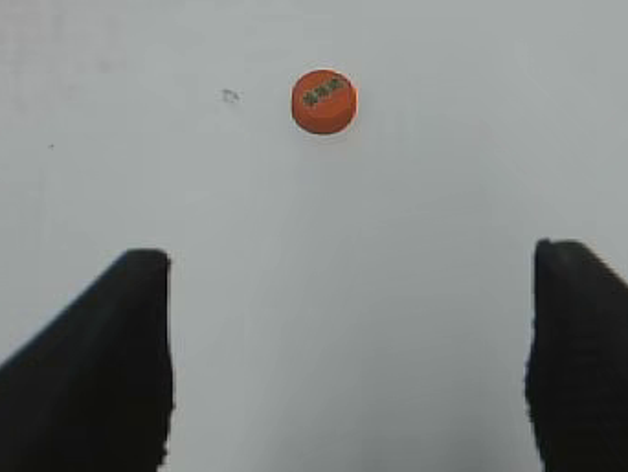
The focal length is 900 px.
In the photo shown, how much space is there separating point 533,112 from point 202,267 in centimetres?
16.8

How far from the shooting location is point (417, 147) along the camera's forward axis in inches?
15.88

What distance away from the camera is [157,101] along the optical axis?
0.41 meters

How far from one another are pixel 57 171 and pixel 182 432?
0.13 metres

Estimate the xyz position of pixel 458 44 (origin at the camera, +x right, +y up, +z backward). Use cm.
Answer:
(7.1, 9.4, -43.3)

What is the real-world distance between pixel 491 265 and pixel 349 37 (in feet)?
0.45

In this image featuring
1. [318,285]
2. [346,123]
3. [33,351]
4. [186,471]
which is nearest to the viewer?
[33,351]

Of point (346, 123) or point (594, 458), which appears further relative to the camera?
point (346, 123)

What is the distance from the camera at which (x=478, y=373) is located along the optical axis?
35.3cm

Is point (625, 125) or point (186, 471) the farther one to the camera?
point (625, 125)

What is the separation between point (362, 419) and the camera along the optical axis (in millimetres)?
344

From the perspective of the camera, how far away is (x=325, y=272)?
37.2 centimetres

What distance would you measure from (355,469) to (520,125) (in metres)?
0.17

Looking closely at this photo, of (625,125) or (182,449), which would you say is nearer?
(182,449)

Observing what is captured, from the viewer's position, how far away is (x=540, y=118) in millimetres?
413

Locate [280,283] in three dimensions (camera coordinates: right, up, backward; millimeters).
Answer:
(-14, -19, -370)

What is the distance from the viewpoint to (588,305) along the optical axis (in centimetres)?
9.8

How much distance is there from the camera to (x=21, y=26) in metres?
0.43

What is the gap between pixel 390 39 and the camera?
0.43 meters

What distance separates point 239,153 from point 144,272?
29.3 cm

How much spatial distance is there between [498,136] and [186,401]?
17.9cm

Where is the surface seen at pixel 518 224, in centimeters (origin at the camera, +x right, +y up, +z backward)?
(8.8, 0.5, -38.5)

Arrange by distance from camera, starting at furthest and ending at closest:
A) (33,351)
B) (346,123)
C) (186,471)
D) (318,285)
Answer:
(346,123)
(318,285)
(186,471)
(33,351)
